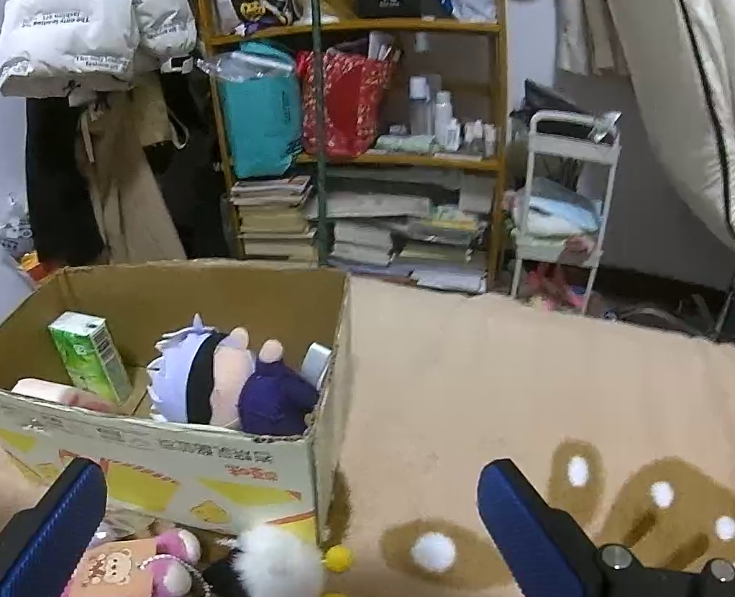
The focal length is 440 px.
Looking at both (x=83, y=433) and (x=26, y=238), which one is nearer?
(x=83, y=433)

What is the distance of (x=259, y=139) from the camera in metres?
0.970

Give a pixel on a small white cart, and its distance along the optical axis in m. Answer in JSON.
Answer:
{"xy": [560, 203], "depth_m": 0.925}

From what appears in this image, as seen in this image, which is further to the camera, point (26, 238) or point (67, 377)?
point (26, 238)

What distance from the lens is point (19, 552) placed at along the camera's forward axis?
0.051 meters

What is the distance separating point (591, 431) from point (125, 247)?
114.7cm

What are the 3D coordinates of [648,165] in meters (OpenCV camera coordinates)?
(0.850, -0.403, 1.092)

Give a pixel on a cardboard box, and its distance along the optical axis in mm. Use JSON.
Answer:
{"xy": [179, 470], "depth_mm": 199}

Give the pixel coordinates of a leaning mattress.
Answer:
[675,59]

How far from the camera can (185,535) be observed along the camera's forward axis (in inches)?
8.38

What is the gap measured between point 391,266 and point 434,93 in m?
0.459

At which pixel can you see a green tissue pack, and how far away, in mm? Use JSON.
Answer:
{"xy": [89, 353], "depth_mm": 285}

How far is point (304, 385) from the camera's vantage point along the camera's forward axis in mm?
224

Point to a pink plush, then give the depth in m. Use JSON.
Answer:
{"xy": [122, 585], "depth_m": 0.155}

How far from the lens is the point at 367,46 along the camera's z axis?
889 mm

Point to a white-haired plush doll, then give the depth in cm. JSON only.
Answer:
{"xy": [221, 376], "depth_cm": 22.5}

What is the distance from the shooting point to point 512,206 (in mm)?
951

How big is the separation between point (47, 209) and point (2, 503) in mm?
885

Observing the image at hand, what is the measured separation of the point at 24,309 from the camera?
0.263 meters

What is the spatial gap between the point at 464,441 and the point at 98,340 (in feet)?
0.937

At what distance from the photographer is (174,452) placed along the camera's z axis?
7.43 inches

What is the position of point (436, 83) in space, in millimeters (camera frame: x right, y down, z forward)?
(189, -534, 1014)

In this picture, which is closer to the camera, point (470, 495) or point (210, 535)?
point (210, 535)
